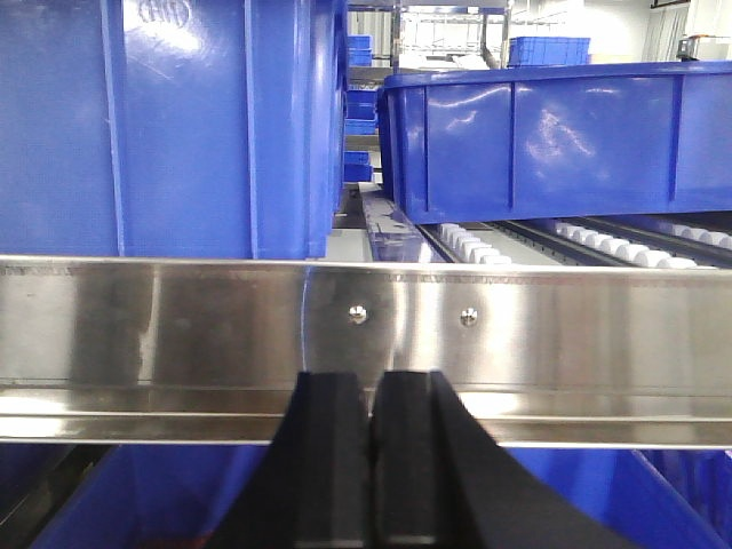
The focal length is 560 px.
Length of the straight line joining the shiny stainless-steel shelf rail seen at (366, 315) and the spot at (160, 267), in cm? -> 10.4cm
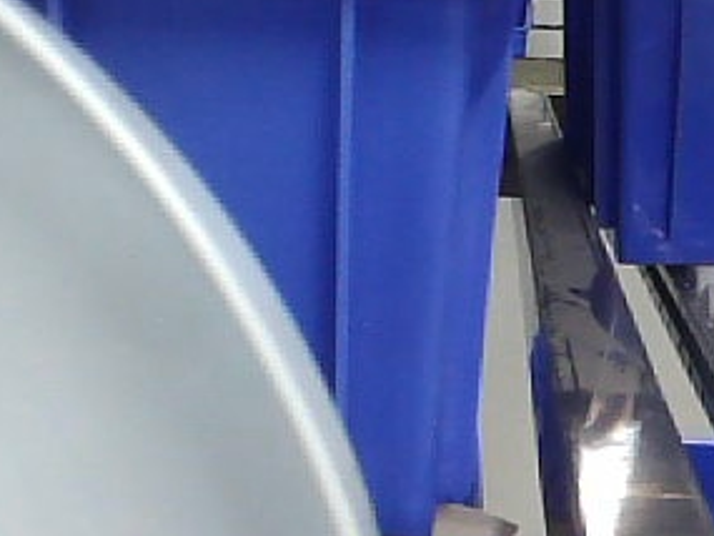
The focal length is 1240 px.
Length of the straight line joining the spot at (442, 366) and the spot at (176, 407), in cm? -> 19.5cm
